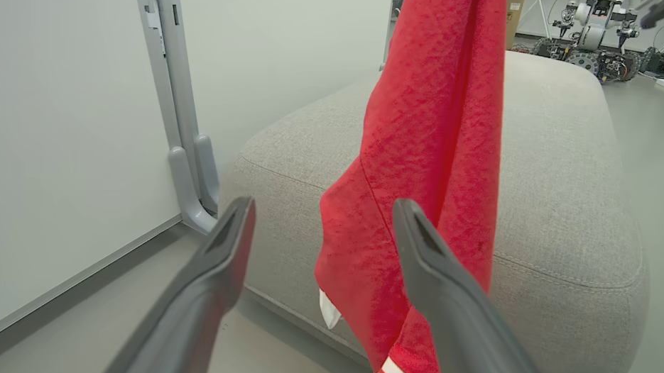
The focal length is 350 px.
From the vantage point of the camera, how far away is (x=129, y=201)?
64.7cm

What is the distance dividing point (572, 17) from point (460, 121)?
3.03m

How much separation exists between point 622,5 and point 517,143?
8.424ft

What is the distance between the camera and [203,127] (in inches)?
29.78

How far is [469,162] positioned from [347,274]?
0.12 meters

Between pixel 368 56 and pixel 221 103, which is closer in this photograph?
pixel 221 103

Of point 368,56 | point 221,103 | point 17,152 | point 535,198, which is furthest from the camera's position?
point 368,56

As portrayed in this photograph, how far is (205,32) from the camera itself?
27.01 inches

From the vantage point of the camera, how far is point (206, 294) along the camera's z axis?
0.07 meters

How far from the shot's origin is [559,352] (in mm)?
337

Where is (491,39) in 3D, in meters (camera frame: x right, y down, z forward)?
(0.078, -0.072, 0.173)

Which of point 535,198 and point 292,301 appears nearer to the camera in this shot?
point 535,198

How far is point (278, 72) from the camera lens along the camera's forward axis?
914 mm

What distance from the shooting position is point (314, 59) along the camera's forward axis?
1.03 metres

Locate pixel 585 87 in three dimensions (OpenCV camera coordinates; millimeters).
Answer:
(599, -235, 838)

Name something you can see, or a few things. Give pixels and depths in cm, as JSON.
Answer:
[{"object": "seat", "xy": [562, 181], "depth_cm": 43.0}, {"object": "hanging garment", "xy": [434, 123], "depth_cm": 19.4}]

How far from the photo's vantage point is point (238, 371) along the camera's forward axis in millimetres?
550

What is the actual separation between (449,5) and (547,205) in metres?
0.30
